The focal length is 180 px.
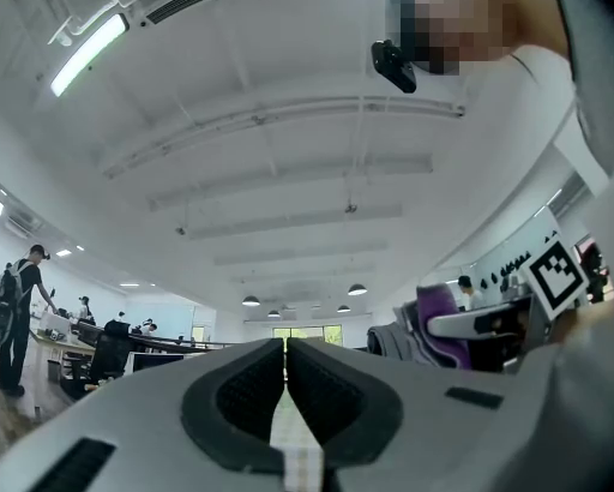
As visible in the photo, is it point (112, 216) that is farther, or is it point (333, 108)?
point (112, 216)

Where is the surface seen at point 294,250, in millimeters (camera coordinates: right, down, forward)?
(-360, 122, 5191)

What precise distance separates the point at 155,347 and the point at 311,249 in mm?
4316

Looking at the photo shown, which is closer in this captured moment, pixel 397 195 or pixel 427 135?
pixel 427 135

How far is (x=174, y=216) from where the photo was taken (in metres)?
3.454

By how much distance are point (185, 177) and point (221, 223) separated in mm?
1553

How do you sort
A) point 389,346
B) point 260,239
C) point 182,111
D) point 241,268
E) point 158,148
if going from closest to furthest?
point 389,346 < point 182,111 < point 158,148 < point 260,239 < point 241,268

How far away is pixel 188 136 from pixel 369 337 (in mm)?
2926

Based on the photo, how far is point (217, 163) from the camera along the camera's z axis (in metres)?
2.576

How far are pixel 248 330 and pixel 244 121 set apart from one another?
732.5cm

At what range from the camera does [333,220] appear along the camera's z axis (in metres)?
4.107

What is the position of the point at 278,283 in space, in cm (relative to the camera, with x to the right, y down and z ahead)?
(-100.3, 137.7, 638.1)

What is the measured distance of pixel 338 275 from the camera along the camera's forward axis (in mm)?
6190

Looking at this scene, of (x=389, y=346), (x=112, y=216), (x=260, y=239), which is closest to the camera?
(x=389, y=346)

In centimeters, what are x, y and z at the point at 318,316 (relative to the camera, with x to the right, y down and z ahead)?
(49.8, 282.1, 703.2)

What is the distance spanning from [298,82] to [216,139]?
4.321ft

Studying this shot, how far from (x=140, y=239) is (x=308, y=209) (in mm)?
3820

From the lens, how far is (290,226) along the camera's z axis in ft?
13.631

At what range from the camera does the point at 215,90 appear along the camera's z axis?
4.988 ft

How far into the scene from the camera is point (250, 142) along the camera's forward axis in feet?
7.675

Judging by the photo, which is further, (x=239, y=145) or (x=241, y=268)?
(x=241, y=268)

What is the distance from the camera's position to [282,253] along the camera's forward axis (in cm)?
522.6

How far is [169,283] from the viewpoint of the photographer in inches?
147.42
